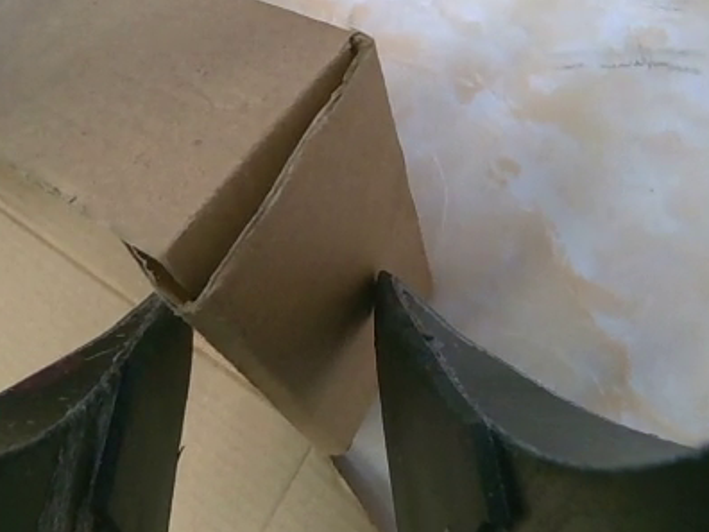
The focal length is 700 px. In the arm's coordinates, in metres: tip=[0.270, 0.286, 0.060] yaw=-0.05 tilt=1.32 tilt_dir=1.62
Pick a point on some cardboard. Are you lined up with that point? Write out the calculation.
Cardboard: at (208, 122)
Spot straight below the gripper: (285, 294)
Error right in the picture ≈ 0.007 m (measured in the arm's xy plane; from this camera angle, the point appears left of the landing spot)
Error up in the picture ≈ 0.012 m
Picture right, in the arm's axes = (cos(yaw), sin(yaw)) = (cos(-0.05), sin(-0.05)) = (0.999, -0.050)
Picture up, in the arm's axes = (-sin(yaw), cos(yaw)) = (0.050, 0.999)
Move = error right · picture right + error up · picture up = 0.007 · (0.999, -0.050) + 0.012 · (0.050, 0.999) = (0.008, 0.012) m
Goal = tip + move = (0.270, 0.286) + (0.008, 0.012) = (0.278, 0.298) m
Length of the move = √(0.008² + 0.012²) = 0.014 m
Lined up (within 0.02 m)? 0.014 < 0.02, so yes
